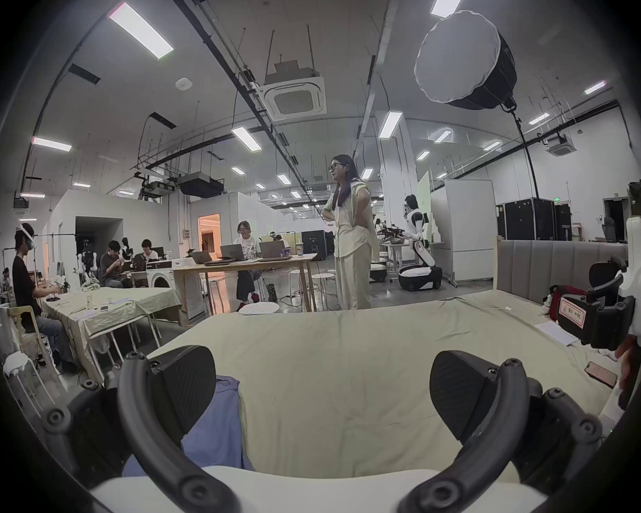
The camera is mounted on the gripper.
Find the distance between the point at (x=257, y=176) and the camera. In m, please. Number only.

7.746

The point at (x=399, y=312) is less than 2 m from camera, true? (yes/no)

Yes

